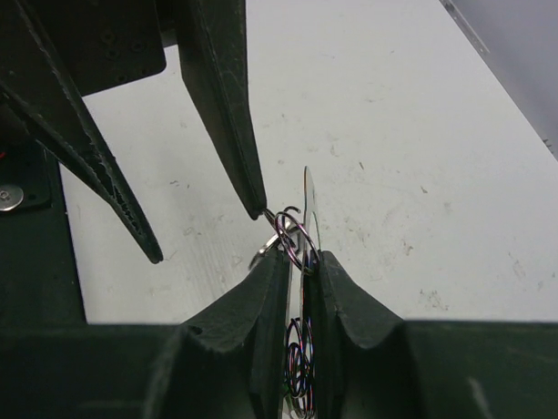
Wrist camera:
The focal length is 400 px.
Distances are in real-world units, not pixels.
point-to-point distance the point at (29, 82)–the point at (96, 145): 2.3cm
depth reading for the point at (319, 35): 63.2cm
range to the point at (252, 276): 11.1cm
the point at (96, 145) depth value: 12.1cm
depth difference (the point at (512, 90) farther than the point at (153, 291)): 29.8cm
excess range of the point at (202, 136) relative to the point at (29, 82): 38.0cm
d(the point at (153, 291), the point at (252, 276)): 30.6cm
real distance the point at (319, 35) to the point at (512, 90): 37.0cm
